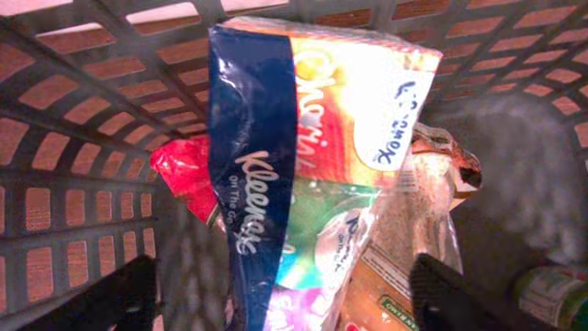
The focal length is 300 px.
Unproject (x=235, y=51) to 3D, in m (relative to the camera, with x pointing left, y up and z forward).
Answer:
(0.020, 0.038, 0.099)

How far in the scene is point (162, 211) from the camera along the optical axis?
0.26 metres

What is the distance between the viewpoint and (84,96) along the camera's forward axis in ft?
0.51

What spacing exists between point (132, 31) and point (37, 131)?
0.08 m

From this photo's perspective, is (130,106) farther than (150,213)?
No

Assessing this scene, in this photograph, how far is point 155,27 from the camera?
124mm

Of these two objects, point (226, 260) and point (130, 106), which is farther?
point (226, 260)

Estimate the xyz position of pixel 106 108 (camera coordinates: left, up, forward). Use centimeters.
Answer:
(11.0, 3.3, 17.2)

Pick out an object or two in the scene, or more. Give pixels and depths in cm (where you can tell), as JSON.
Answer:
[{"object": "brown packet", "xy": [395, 277]}, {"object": "red packet", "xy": [185, 175], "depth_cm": 21.8}, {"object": "Kleenex pack", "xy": [286, 294]}]

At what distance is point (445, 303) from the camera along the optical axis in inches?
3.00

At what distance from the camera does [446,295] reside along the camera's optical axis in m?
0.07

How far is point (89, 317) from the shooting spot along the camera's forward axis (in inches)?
2.53

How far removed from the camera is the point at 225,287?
25.6cm

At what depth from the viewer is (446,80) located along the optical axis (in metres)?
0.21

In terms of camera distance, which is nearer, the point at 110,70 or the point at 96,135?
the point at 110,70

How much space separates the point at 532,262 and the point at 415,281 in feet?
0.76

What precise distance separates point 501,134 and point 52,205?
1.105 feet

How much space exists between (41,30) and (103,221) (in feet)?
0.42
